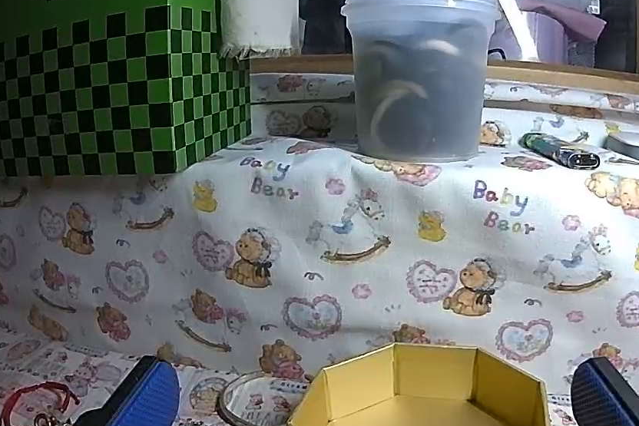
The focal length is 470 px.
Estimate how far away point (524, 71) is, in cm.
37.6
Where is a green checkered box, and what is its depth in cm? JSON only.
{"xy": [97, 64], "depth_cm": 22.0}
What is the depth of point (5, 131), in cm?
23.7
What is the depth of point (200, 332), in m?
0.295
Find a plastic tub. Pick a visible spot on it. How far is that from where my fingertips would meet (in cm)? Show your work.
Where the fingertips would meet: at (380, 353), depth: about 12.9 cm
Plastic tub: at (421, 37), depth: about 24.5 cm
Forward = object depth - fingertip depth = 24.5 - 12.9 = 11.6 cm
Right of the fingertips: about 2.3 cm
Down from the fingertips: about -13.9 cm
Total distance = sqrt(forward^2 + right^2 + down^2) = sqrt(11.6^2 + 2.3^2 + (-13.9)^2) = 18.2 cm
